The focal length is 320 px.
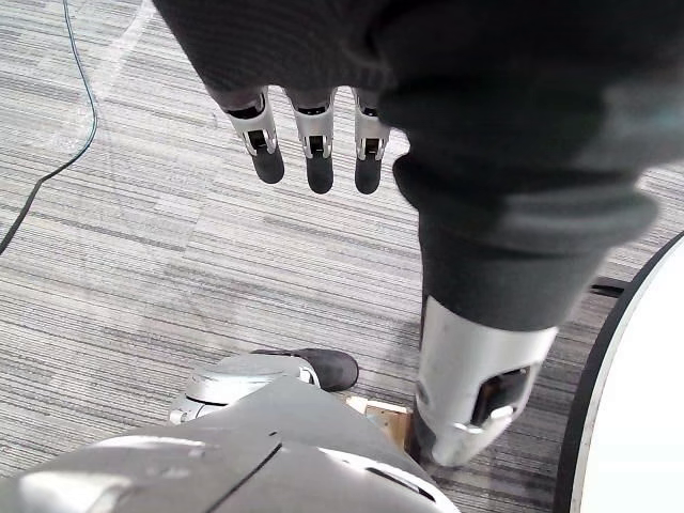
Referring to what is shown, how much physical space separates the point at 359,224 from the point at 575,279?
25.06 inches

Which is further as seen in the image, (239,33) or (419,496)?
(419,496)

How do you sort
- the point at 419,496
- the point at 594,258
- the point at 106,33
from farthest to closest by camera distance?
the point at 106,33 → the point at 419,496 → the point at 594,258

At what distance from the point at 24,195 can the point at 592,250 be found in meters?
0.972

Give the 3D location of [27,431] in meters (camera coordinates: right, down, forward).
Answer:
(-0.566, 0.288, 0.552)

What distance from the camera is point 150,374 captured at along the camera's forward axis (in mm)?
585

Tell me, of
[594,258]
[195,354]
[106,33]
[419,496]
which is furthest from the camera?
[106,33]

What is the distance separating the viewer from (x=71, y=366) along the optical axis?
58.6 cm

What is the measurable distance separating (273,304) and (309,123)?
0.511 m

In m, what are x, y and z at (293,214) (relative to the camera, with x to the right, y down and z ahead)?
(-0.125, -0.112, 0.694)

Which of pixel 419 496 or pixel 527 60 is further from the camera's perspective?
pixel 419 496

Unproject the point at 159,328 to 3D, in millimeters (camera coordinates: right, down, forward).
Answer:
(-362, 118, 609)

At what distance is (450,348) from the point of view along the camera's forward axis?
8.1 centimetres

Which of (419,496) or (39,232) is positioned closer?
(419,496)

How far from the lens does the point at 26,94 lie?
2.507 ft

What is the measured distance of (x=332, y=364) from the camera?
1.869ft

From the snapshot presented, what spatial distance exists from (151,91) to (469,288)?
0.977 metres

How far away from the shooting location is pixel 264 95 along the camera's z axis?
0.129 meters

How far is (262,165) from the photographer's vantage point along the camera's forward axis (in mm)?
186

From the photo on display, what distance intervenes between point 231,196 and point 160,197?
5.82 inches

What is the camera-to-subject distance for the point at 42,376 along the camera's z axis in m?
0.579

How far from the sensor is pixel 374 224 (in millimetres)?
693

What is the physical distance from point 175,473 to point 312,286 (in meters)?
0.527
